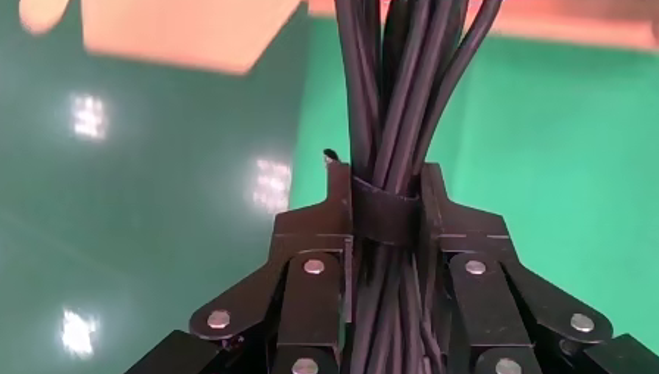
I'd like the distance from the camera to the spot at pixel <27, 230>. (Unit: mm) 567 mm.
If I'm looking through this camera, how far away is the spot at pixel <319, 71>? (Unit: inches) 14.9 in.
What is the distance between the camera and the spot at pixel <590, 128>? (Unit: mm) 308 mm.
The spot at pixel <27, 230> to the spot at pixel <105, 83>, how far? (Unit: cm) 17.4 cm.
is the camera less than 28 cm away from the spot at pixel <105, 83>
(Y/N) N.
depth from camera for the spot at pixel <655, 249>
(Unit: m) 0.305 m.
